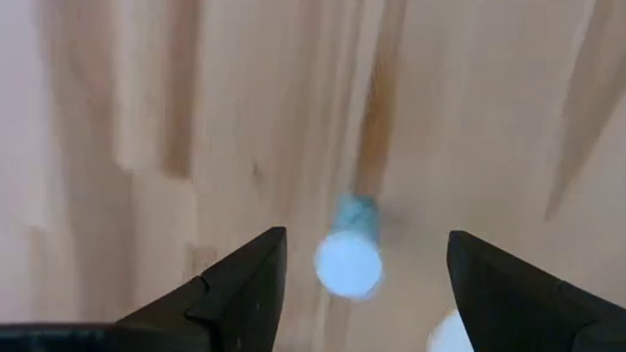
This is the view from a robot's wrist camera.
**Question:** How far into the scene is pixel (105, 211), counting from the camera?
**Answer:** Roughly 25.4 cm.

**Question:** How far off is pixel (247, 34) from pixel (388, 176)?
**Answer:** Roughly 11.4 cm.

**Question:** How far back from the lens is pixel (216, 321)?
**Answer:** Roughly 6.1 cm.

